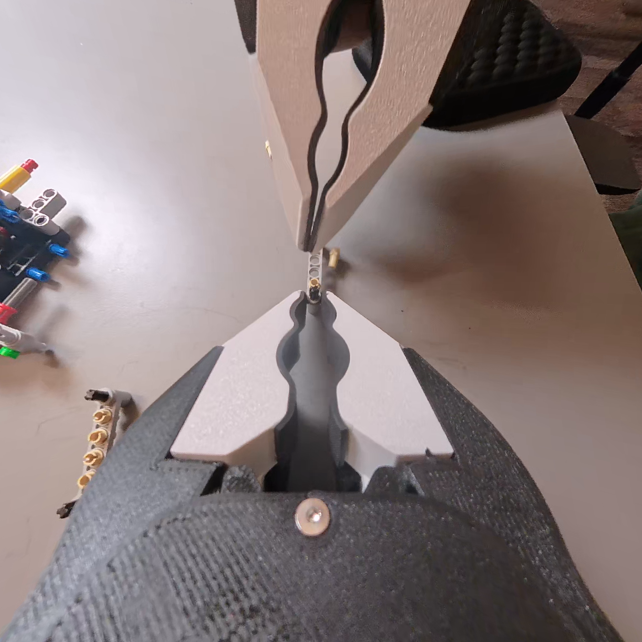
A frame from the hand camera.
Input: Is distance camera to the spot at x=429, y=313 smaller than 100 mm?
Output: no
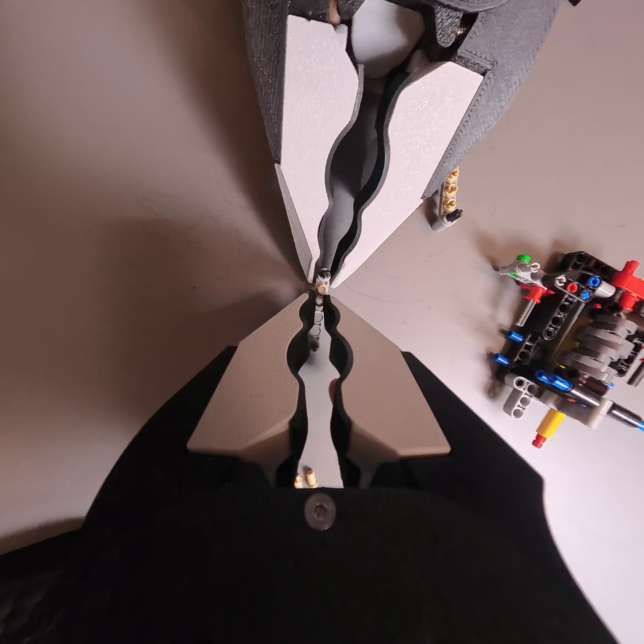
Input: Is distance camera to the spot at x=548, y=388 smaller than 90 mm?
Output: no
